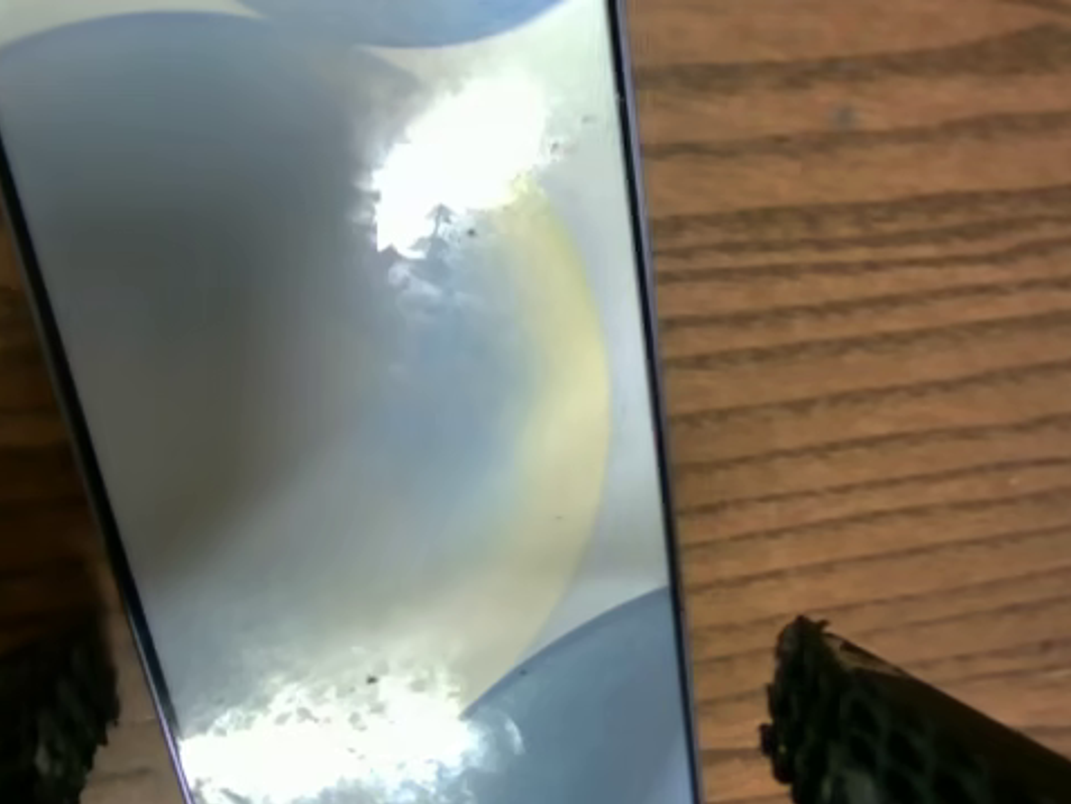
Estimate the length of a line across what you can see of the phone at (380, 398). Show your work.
Physical size ≈ 8.2 cm
Edge pixels: (71, 427), (662, 373)
Size in the image = √((662 − 71)² + (427 − 373)²) = 593 px
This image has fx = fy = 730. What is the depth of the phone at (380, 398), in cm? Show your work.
Distance = focal length × physical size ÷ size in the image = 730 × 8.2 ÷ 593 = 10.1 cm
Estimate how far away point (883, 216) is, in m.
0.12
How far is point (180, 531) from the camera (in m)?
0.10
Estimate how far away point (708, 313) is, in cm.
11.1
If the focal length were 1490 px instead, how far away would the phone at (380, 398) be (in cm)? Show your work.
Distance = focal length × physical size ÷ size in the image = 1490 × 8.2 ÷ 593 = 20.6 cm
